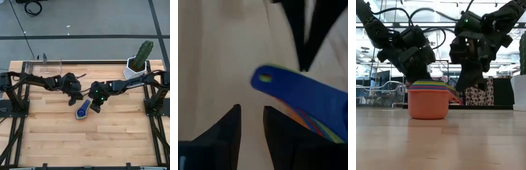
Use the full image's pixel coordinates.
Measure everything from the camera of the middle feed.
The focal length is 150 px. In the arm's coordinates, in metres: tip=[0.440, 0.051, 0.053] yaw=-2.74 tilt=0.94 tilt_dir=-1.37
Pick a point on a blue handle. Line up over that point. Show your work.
Blue handle: at (301, 94)
Where the gripper would land: (235, 134)
Error right in the image ≈ 0.037 m
Error up in the image ≈ 0.017 m
Image right, in the arm's axes = (cos(yaw), sin(yaw)) = (cos(-2.74), sin(-2.74)) = (-0.920, -0.391)
Image up, in the arm's axes = (-sin(yaw), cos(yaw)) = (0.391, -0.920)
Move = error right × image right + error up × image up = 0.037 × (-0.920, -0.391) + 0.017 × (0.391, -0.920) = (-0.027, -0.030) m
Goal = tip + move = (0.440, 0.051) + (-0.027, -0.030) = (0.413, 0.021) m
Length of the move = √((-0.027)² + (-0.030)²) = 0.040 m
Lined up already (within 0.02 m)? 0.040 ≥ 0.02, so no
